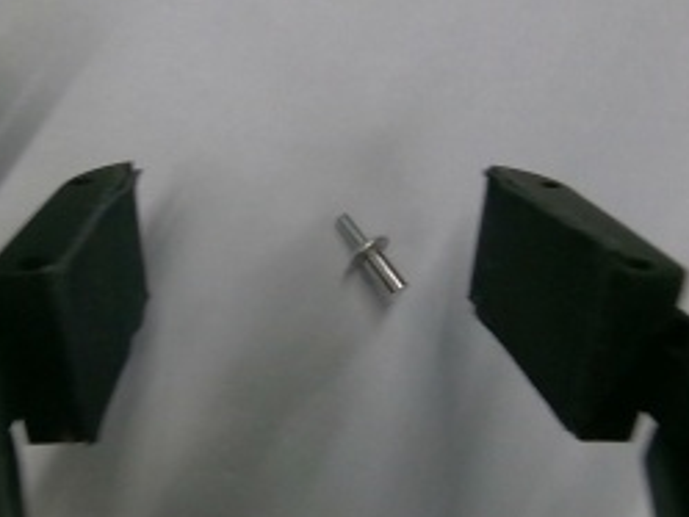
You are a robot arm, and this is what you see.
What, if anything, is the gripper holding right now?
Nothing; its jaws are open

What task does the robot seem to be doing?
Picking up a small metal part

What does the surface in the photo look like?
A plain, pale grey or white surface

Please estimate how far the small metal pin near (369, 255) lies from the spot at pixel (676, 465). Tell me briefly.
About 2.5 inches, straight-line.

Find the depth of the spot at pixel (676, 465). Tell me briefly.
2.8 inches, roughly.

What's the range from the camera to the small metal pin near (369, 255)? Answer in a sentence.
I'd say 4.7 inches.

Estimate the distance from the camera to the spot at pixel (258, 111). Answer in a sentence.
That's 4.7 inches.

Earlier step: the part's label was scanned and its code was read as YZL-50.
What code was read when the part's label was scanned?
The code read from the label was YZL-50.

